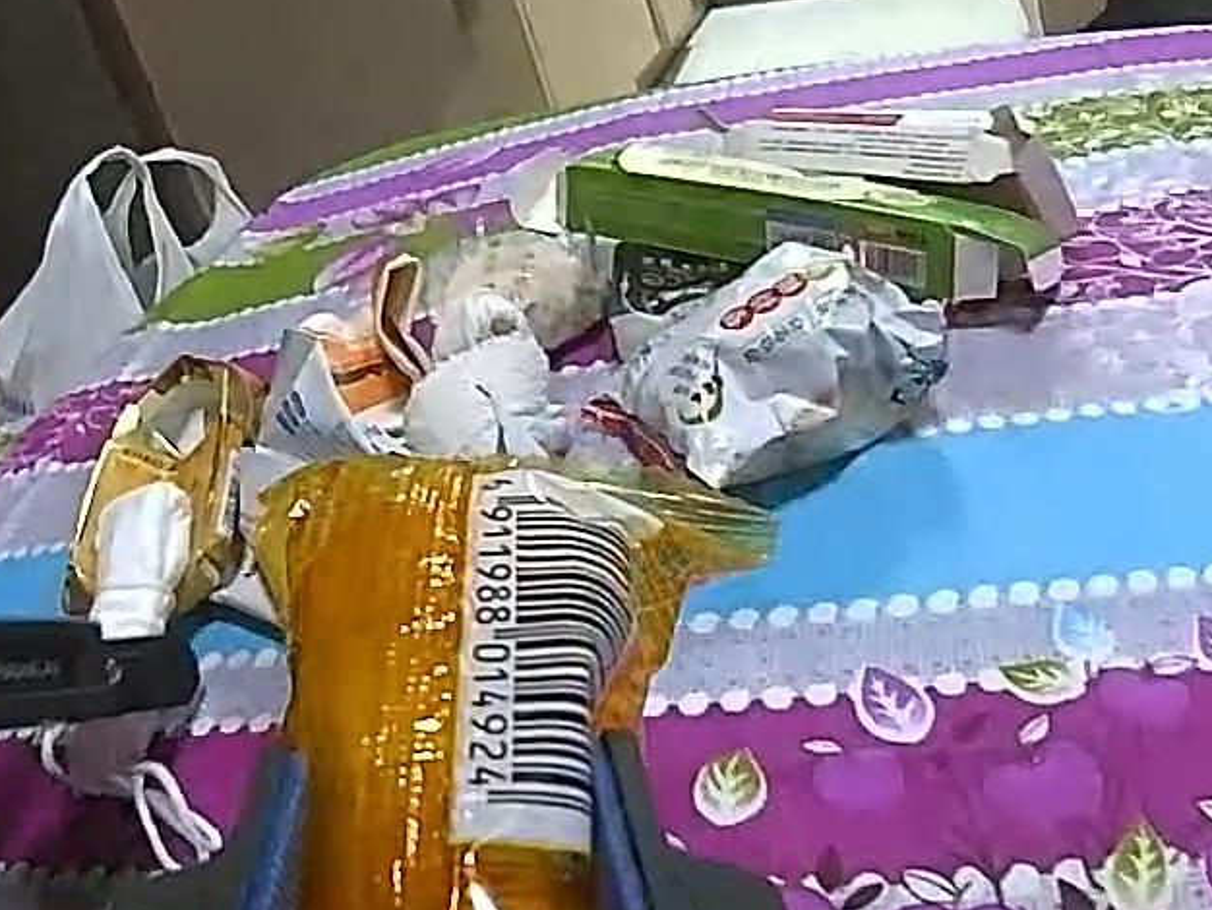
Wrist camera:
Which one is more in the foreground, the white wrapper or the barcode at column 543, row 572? The barcode
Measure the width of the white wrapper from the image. 5.1 centimetres
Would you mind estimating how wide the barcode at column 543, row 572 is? 1.6 centimetres
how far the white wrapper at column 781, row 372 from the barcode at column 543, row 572 16.3 centimetres
